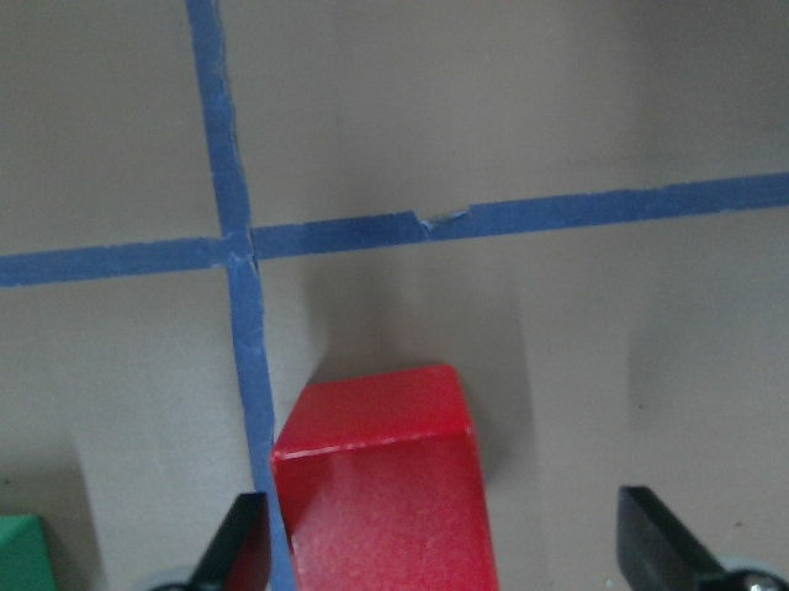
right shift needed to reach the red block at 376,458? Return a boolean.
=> false
